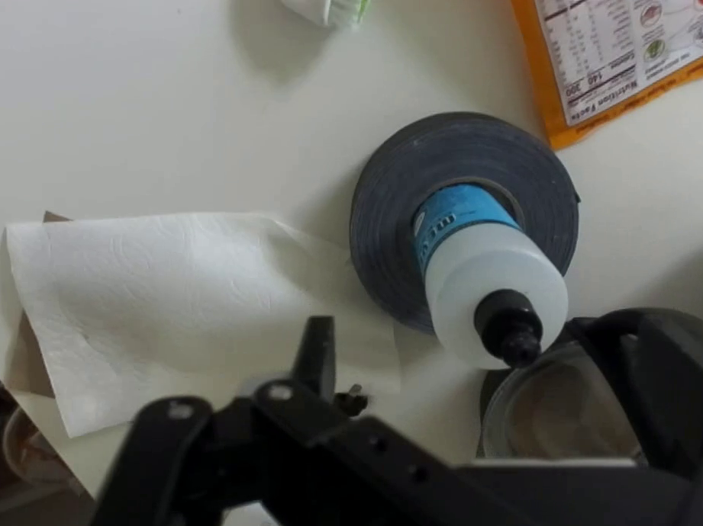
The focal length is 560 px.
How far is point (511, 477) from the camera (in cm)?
9.3
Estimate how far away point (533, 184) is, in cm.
35.9
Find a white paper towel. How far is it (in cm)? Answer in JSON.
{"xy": [169, 299], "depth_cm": 41.9}
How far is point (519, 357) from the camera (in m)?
0.218
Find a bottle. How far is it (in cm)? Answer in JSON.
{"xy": [495, 284], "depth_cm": 24.3}
